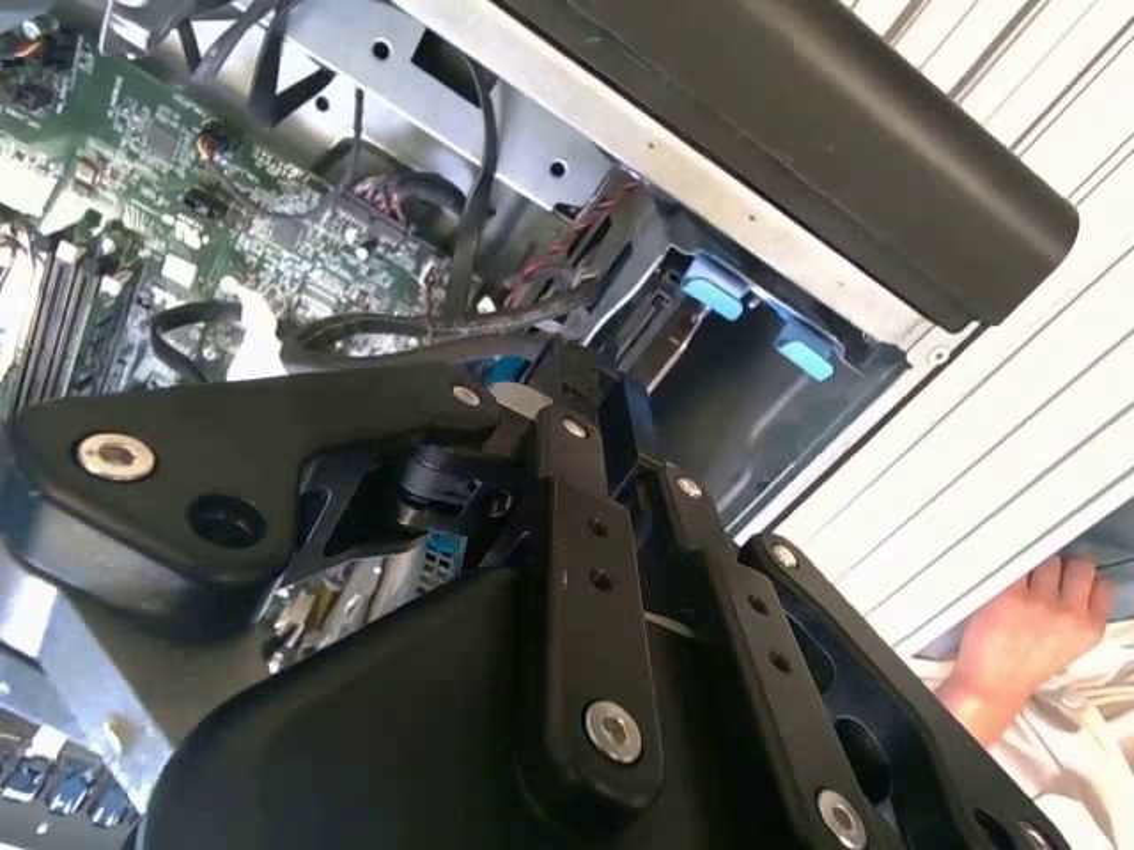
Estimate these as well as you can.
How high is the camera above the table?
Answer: The camera is at 32.0 cm.
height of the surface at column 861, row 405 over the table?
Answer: It's 16.0 cm up.
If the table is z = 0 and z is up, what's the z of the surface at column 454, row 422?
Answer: Its height is 23.0 cm.
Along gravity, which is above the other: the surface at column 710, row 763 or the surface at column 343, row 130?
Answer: It's the surface at column 710, row 763.
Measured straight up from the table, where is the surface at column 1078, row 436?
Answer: Its height is 0.0 cm.
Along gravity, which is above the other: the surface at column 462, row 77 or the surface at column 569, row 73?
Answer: It's the surface at column 569, row 73.
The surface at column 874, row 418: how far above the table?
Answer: It's 16.4 cm up.
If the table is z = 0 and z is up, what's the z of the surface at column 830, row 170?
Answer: Its height is 16.7 cm.
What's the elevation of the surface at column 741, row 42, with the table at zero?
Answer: It's 16.4 cm up.
